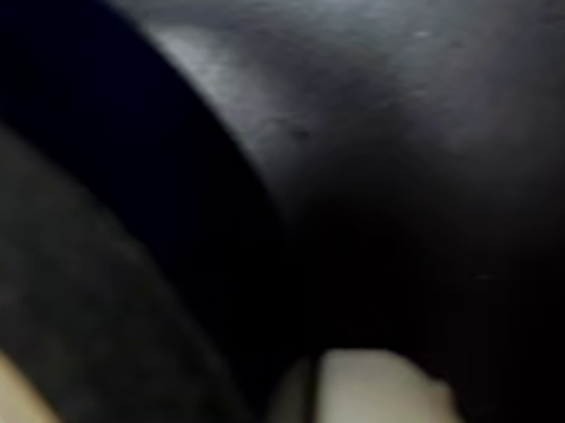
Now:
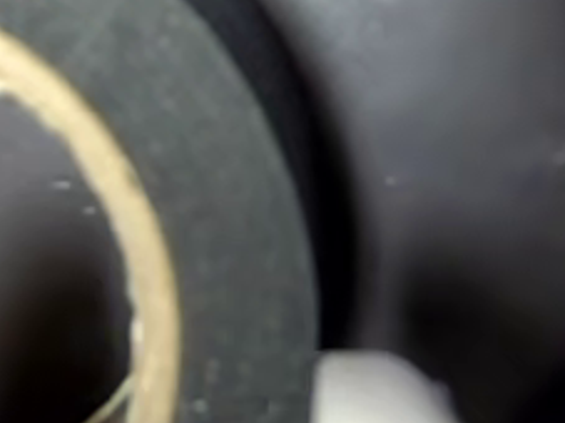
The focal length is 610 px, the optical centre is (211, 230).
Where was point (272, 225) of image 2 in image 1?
moved
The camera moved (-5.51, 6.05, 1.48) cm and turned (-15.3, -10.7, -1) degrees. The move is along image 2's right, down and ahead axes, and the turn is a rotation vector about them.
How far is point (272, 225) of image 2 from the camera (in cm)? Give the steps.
Match in image 1: it moved, so can't triangulate
Depth by eye ≈ 9.3 cm
